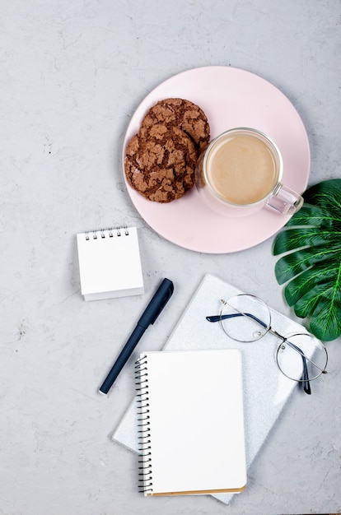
Prompt: Estimate the real-world distance between point 272,192 and the clear glass mug @ 244,175.
Response: Around 1.3 inches

Prompt: How much distance separates the camera from the pink ceramic plate @ 223,115?
Response: Around 36.7 inches

Prompt: is the camera less than 80 inches away from the clear glass mug @ 244,175
Response: Yes

